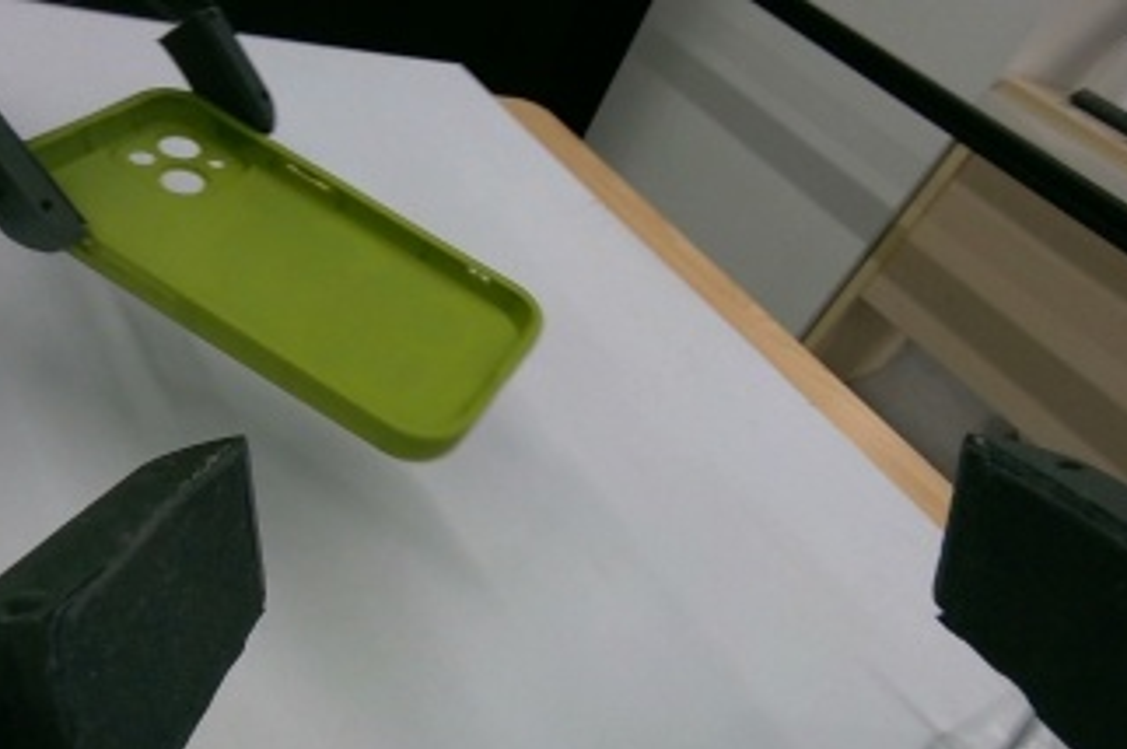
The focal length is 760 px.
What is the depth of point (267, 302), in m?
0.22
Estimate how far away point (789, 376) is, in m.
0.51
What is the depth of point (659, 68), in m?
1.64
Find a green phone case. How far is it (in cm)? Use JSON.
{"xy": [348, 306], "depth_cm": 22.8}
